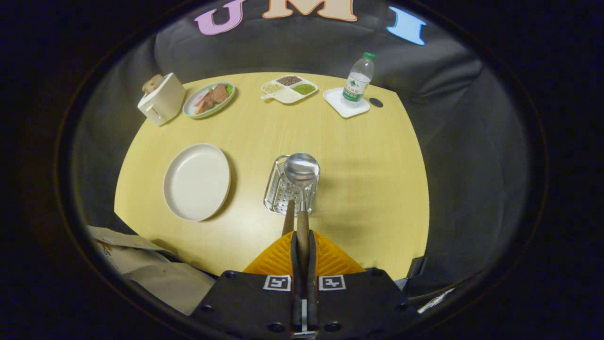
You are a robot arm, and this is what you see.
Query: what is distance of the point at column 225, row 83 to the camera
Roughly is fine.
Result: around 43 centimeters
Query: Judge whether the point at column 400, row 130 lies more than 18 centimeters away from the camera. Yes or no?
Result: yes
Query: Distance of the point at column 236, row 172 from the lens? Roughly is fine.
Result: around 34 centimeters
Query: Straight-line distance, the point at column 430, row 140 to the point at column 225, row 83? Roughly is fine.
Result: around 98 centimeters
